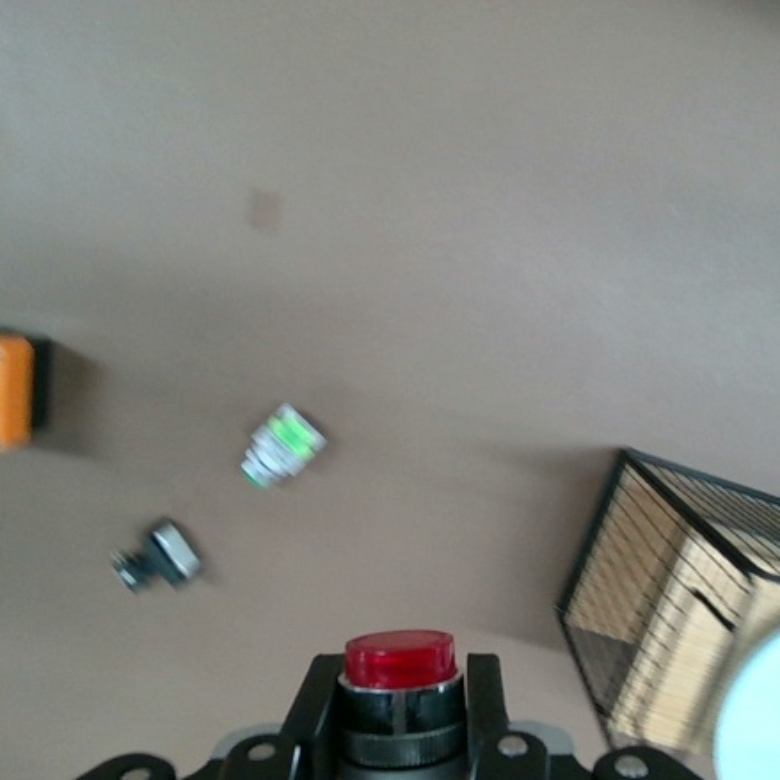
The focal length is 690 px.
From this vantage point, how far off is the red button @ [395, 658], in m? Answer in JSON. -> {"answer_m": 0.136}
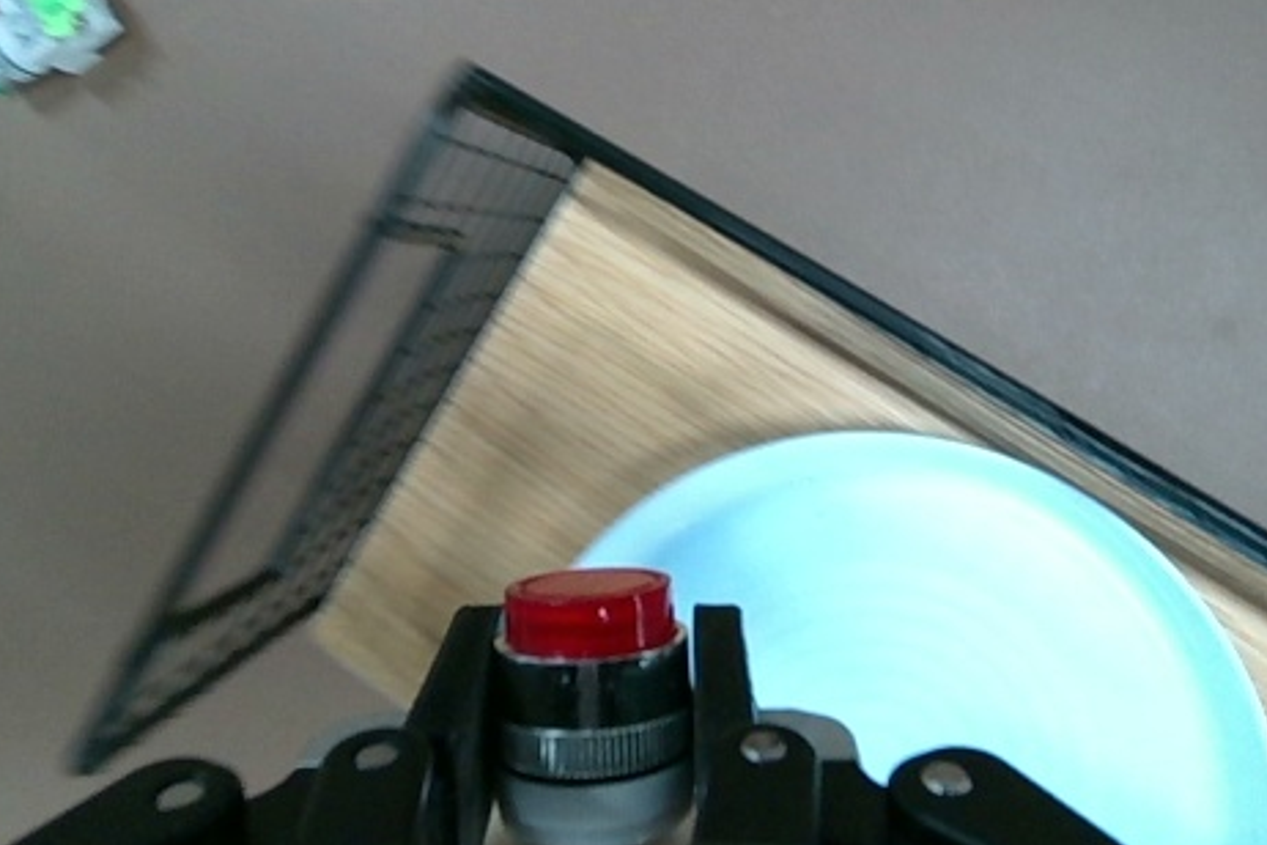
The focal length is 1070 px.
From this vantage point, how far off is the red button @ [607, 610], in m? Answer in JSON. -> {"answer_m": 0.135}
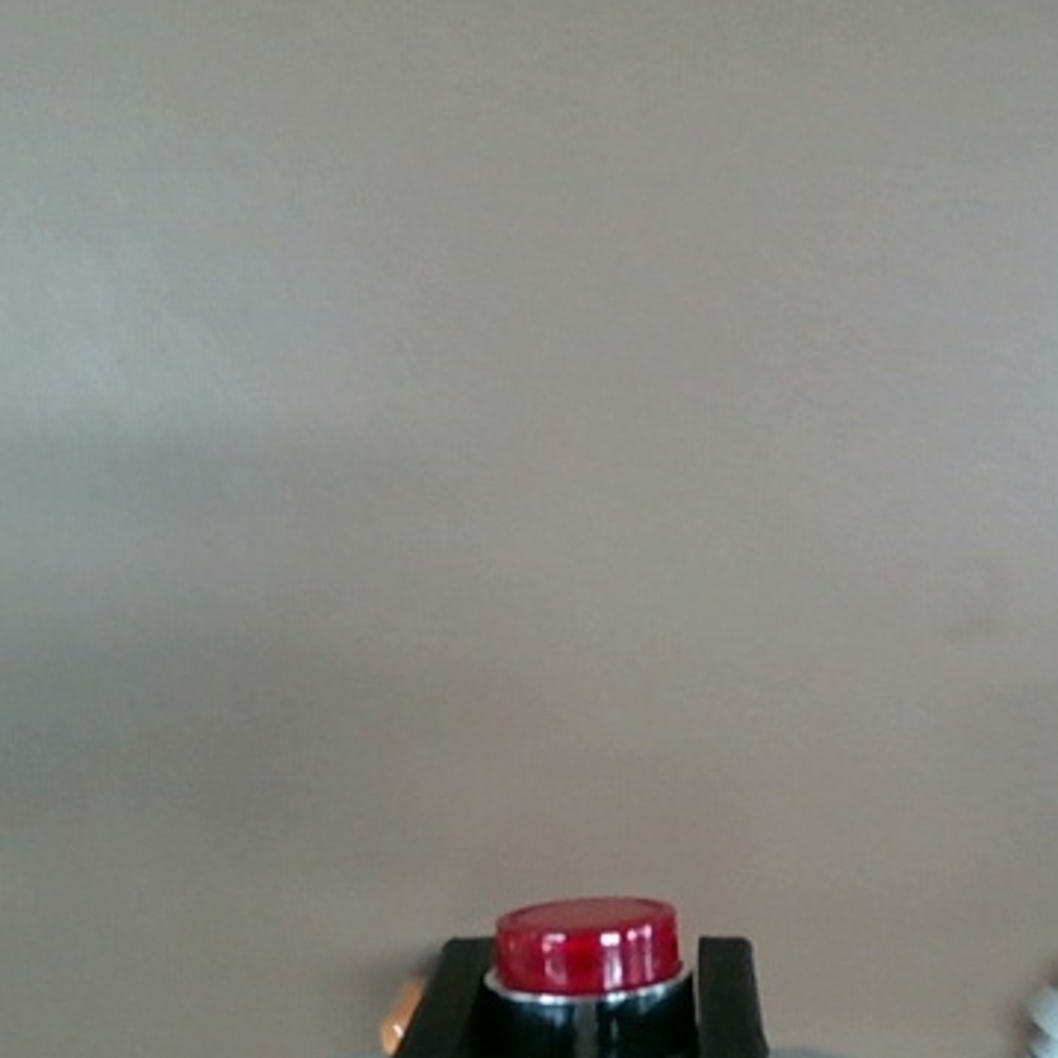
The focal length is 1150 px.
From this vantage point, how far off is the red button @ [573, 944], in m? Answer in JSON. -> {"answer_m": 0.133}
